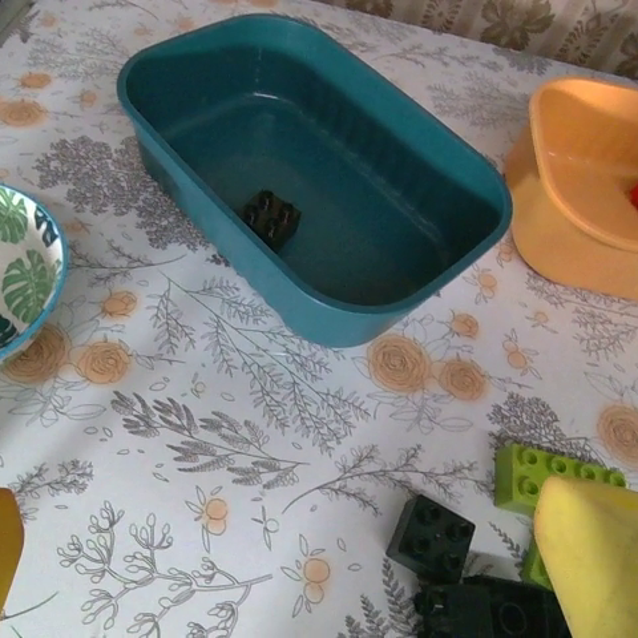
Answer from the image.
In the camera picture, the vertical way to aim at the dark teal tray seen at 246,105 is up.
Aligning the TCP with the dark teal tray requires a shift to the left.
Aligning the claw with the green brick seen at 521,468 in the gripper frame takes 13.3 centimeters right and 11.9 centimeters down.
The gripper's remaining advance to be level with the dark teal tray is 37.6 centimeters.
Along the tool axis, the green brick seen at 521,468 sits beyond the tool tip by 14.3 centimeters.
